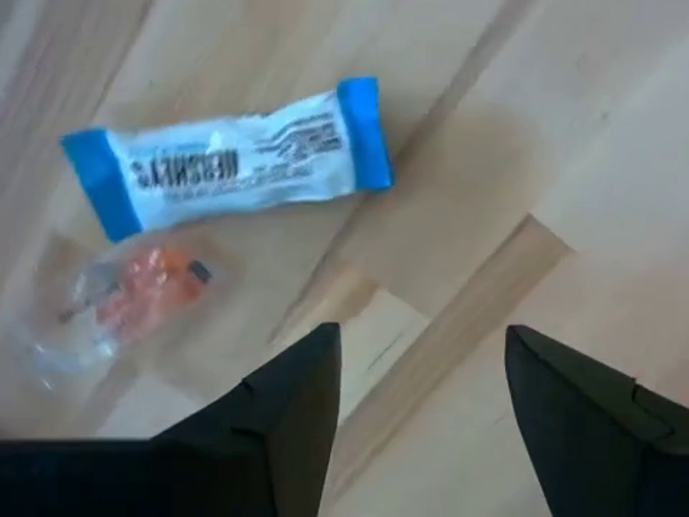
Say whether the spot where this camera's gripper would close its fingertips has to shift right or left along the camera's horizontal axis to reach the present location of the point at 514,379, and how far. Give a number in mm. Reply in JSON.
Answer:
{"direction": "right", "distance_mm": 17}

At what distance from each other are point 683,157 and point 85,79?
0.194m

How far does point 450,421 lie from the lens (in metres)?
0.191

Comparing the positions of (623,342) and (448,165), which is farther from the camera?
(623,342)

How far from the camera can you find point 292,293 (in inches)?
6.70

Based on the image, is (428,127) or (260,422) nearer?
(260,422)

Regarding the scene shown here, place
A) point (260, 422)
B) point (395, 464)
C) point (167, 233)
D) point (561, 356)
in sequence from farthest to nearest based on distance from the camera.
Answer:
point (395, 464) > point (167, 233) > point (561, 356) > point (260, 422)

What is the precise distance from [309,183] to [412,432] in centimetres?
11.8

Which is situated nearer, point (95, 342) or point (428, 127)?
point (428, 127)

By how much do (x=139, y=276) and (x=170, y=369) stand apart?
41 millimetres

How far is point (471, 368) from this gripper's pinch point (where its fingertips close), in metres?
0.083

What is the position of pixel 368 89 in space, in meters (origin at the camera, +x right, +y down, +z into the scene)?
(0.007, -0.047, 0.130)

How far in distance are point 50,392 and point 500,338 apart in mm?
175

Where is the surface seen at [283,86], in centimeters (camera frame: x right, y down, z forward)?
(-1.8, -5.3, 14.5)

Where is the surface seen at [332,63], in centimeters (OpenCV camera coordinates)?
(-0.3, -5.9, 14.2)

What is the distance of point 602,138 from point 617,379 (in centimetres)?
10.4

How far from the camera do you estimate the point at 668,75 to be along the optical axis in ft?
0.457

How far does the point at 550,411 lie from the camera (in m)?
0.081

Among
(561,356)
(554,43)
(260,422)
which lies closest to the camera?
(260,422)

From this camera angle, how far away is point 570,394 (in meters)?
0.073

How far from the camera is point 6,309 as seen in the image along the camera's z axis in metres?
0.175

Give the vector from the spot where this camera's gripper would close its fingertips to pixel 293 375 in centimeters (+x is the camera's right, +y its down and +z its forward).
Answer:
(-2.8, -0.1, -3.0)

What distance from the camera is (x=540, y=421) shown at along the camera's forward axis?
0.278 feet

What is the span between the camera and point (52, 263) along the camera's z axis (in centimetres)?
16.7

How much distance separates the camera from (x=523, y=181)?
0.153m

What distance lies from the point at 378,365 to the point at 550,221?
84mm

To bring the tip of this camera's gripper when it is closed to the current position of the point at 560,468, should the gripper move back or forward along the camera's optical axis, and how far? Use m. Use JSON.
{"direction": "back", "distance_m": 0.031}
